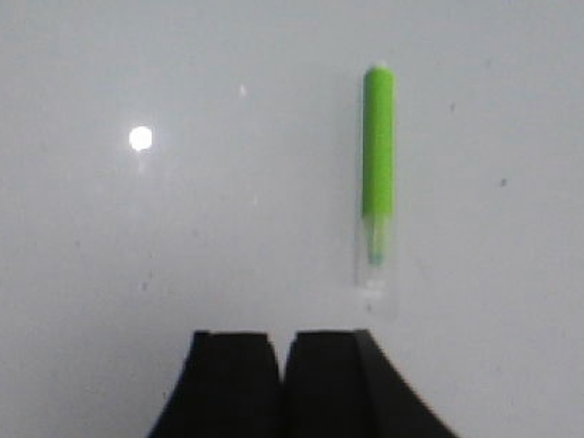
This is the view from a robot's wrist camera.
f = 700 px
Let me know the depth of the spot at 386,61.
39.8 centimetres
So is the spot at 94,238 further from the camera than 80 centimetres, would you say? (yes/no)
no
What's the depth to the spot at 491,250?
34.9 centimetres
